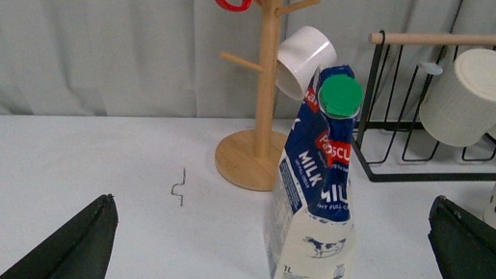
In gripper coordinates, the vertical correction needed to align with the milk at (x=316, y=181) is 13 cm down.
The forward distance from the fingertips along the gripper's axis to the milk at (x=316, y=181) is 17 cm.
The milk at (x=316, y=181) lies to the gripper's right.
